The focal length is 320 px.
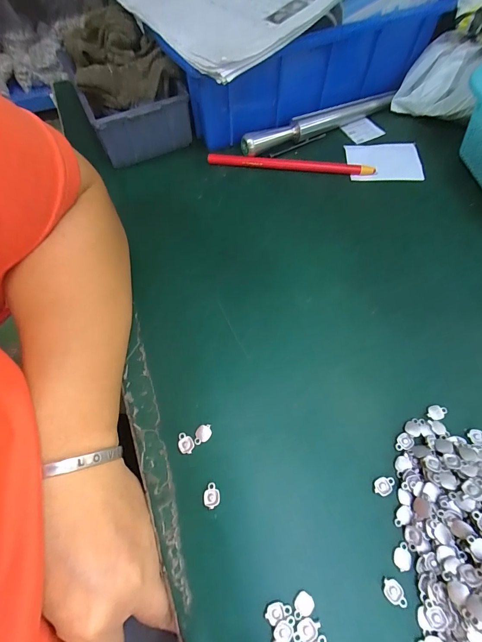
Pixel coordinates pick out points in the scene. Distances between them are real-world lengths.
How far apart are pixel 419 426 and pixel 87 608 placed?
0.705ft

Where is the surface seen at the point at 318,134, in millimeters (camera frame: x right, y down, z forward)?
(86, -206, 355)

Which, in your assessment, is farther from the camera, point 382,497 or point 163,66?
point 163,66

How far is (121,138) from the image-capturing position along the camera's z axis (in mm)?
320

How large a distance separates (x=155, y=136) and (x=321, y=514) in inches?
14.46

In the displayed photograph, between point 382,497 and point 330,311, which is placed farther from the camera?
point 330,311

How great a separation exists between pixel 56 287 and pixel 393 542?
254mm

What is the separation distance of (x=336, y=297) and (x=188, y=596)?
0.723 feet

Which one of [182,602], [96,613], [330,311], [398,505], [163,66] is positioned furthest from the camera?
[163,66]

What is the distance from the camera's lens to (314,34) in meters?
0.28

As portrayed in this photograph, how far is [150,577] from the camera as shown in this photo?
174 millimetres

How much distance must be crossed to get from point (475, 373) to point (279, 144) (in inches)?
11.05

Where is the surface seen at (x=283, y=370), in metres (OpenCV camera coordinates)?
(0.032, 0.037, 0.241)

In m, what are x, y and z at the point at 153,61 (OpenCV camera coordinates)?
(-0.085, -0.255, 0.315)

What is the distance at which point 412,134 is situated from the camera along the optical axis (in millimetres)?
350

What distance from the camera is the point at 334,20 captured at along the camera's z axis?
0.929ft

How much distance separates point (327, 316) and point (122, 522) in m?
0.19

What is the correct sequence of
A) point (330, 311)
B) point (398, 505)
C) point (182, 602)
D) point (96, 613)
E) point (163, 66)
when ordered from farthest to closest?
point (163, 66), point (330, 311), point (398, 505), point (182, 602), point (96, 613)

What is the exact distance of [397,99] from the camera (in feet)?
1.15

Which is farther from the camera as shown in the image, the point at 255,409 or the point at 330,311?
the point at 330,311

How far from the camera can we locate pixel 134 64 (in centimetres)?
32.8

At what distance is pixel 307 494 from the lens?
20.2 cm

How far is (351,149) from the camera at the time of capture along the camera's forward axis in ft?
1.12
